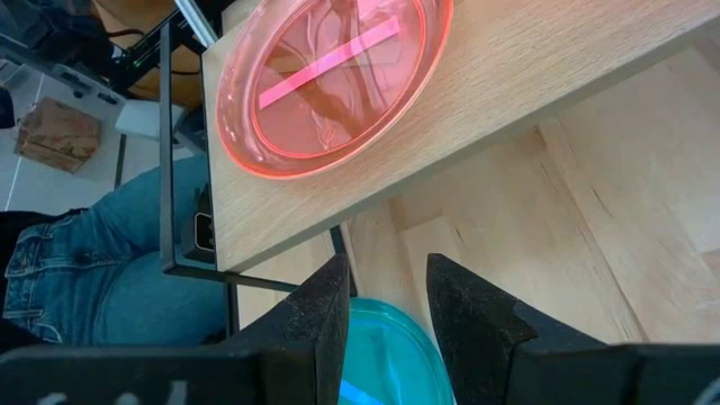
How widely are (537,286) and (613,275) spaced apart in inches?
1.87

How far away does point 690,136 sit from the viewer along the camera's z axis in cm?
24.1

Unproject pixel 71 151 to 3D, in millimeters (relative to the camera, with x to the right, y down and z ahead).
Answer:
(-1971, -369, 2475)

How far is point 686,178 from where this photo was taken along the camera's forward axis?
0.235m

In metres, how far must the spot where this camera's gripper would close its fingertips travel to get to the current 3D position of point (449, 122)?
0.090

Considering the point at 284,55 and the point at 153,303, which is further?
the point at 153,303

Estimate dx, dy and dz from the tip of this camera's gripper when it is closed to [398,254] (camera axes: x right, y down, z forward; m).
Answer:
(0.026, 0.025, 0.209)

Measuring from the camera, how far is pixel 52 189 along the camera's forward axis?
2.634 meters

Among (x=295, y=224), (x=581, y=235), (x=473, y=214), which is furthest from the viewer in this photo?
(x=473, y=214)

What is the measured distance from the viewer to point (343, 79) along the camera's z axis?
0.699 feet

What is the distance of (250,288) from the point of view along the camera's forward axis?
0.389 m

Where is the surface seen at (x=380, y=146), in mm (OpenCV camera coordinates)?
(12, -29, 184)

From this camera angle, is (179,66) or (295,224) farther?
(179,66)

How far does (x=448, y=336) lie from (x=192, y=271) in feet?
0.507

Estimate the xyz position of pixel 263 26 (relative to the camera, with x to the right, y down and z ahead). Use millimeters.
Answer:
(-68, -129, 261)

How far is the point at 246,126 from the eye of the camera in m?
0.232

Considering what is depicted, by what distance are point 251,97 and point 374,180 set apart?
0.118 metres

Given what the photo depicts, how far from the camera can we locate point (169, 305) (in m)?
0.592

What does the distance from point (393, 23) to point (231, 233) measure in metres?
0.155

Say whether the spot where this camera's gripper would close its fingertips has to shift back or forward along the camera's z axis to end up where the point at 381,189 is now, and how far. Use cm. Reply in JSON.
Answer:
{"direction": "forward", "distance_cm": 6.8}

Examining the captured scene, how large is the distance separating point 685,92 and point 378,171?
23.7cm

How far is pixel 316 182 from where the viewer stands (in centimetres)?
19.8

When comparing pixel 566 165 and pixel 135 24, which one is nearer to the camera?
pixel 566 165

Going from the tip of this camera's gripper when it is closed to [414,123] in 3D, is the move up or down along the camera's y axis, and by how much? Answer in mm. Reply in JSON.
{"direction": "up", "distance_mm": 59}

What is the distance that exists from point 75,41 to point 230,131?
0.591 metres

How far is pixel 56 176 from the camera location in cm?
264.7

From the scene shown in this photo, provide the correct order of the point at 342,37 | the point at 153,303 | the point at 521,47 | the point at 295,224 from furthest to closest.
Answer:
the point at 153,303
the point at 342,37
the point at 295,224
the point at 521,47
